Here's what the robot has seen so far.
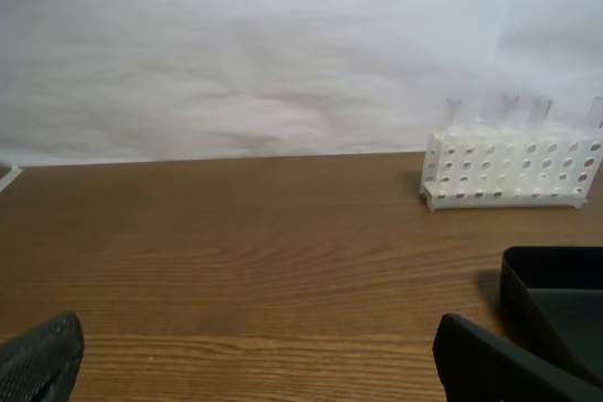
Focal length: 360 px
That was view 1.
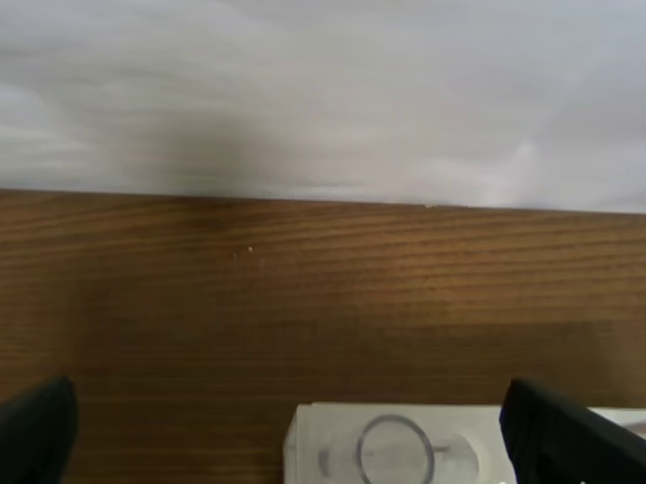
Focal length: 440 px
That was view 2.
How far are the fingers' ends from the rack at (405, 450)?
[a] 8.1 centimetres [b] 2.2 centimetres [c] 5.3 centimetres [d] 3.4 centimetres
c
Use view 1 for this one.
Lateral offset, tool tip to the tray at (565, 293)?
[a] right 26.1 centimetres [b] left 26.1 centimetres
a
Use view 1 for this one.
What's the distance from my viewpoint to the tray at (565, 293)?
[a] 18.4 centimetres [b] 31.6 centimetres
b
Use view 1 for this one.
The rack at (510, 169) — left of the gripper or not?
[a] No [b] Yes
a
